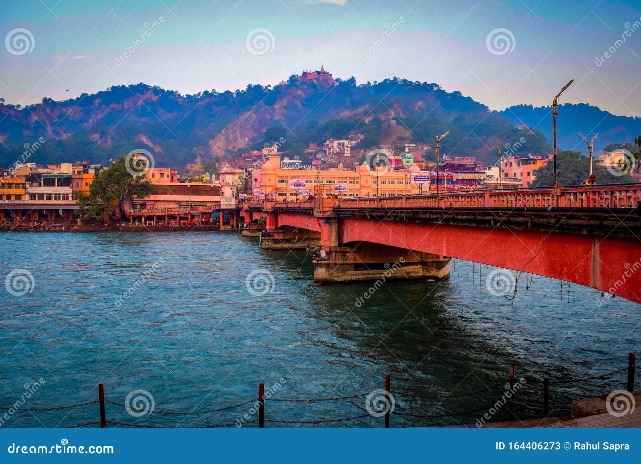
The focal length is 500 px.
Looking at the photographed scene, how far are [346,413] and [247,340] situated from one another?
920 centimetres

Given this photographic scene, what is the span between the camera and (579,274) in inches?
615

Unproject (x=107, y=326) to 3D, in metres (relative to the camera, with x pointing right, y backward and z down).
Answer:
(-11.48, -26.69, 5.07)

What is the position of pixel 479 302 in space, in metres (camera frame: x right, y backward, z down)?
(10.41, -32.44, 4.59)

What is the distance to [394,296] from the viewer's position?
34281 mm

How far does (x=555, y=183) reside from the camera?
59.1 ft

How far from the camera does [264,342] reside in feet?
78.4

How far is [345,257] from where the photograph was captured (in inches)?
1569

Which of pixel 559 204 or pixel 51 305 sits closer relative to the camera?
pixel 559 204

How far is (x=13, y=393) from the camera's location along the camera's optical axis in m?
17.7

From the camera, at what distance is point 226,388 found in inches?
709

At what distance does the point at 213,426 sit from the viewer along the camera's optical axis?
1502cm

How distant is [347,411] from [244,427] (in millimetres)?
3457

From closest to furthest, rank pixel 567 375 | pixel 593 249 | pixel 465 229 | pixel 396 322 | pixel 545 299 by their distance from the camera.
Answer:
pixel 593 249
pixel 567 375
pixel 465 229
pixel 396 322
pixel 545 299

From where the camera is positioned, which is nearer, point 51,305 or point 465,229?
point 465,229

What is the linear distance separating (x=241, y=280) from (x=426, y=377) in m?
25.6

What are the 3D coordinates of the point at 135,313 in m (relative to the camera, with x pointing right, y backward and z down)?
(-11.07, -29.62, 4.86)

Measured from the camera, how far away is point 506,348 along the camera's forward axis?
22.2 meters

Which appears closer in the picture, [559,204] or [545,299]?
[559,204]

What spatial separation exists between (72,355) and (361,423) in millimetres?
13816

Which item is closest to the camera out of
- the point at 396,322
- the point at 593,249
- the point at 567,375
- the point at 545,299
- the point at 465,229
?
the point at 593,249

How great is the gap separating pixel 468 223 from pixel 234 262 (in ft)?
118

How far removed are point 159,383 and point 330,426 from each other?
23.6 ft
